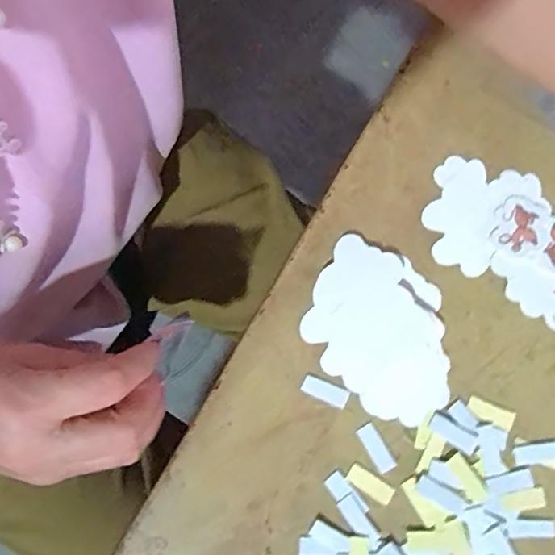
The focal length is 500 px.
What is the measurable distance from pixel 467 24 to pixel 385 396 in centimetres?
21.8

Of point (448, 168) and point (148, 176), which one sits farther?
point (148, 176)

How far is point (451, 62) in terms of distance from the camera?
1.145 feet

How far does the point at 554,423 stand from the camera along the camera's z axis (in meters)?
0.304

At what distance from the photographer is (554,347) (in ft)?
1.032

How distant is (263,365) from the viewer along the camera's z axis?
30.8 cm

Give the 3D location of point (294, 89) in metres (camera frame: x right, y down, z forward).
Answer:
(0.040, -0.437, 1.174)

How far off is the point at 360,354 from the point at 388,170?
12.3 cm

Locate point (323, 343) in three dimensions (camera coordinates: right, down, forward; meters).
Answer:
(0.029, 0.040, 0.310)

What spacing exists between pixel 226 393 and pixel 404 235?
0.493 feet

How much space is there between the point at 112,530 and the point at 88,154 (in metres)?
0.285

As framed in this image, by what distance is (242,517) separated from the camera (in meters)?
0.289

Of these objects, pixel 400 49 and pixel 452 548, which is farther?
pixel 400 49

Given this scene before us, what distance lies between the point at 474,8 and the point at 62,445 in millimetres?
315

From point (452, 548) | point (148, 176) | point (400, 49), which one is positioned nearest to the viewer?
point (452, 548)

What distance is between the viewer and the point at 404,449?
0.980 ft

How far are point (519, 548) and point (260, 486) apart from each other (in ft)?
0.498

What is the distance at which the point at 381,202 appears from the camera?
0.331 metres

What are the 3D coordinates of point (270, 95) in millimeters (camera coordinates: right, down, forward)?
(-16, -423, 1174)

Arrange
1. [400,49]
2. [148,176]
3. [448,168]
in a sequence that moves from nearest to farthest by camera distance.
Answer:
1. [448,168]
2. [148,176]
3. [400,49]

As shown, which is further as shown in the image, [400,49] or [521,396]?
[400,49]

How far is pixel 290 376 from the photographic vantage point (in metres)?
0.307

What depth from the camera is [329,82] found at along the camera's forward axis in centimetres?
117.1
